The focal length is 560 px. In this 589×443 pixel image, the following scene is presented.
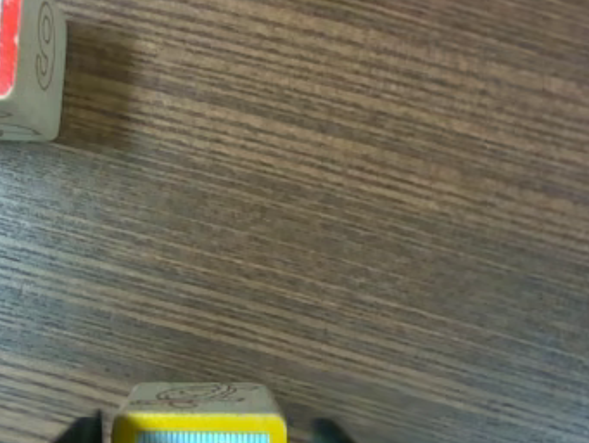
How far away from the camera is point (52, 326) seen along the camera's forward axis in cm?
11.7

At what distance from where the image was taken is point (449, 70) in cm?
13.7

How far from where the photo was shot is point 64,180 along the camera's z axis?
0.397 ft

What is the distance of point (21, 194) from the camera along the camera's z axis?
0.391 ft

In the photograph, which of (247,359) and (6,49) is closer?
(6,49)

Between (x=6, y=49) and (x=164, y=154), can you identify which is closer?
(x=6, y=49)

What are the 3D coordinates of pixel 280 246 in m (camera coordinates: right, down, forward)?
(-0.004, 0.006, 0.127)

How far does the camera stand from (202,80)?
0.421 feet

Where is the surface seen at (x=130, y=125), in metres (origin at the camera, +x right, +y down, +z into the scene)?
(-0.038, -0.022, 0.125)

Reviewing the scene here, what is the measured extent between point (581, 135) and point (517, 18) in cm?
3.1

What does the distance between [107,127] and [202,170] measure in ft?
0.079

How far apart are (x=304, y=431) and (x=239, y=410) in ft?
0.118

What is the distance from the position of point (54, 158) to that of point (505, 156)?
103 millimetres

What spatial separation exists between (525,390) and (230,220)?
0.075 metres

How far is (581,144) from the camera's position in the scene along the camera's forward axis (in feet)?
0.459

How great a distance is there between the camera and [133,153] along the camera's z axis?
0.407 ft

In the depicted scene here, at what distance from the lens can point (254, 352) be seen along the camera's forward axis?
0.123m

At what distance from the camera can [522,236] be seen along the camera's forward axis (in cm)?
13.6

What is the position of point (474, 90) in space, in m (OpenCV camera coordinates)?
(0.040, -0.030, 0.138)

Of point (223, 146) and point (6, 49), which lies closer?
point (6, 49)

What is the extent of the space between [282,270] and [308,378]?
0.024 metres
